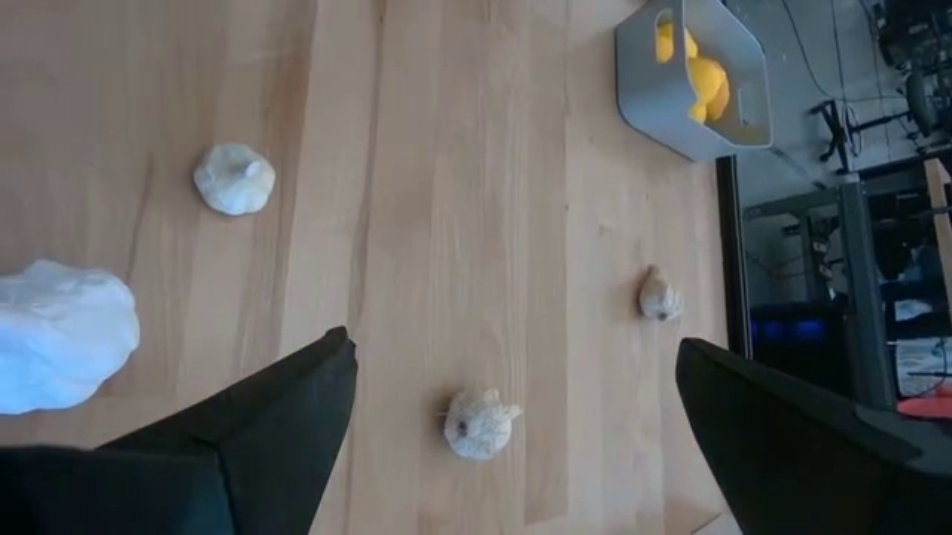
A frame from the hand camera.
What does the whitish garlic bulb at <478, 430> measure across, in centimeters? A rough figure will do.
I'd put it at 4cm.
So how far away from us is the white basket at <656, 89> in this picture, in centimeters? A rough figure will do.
I'd estimate 47cm.
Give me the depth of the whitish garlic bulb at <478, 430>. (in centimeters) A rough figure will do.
Roughly 29cm from the viewpoint.
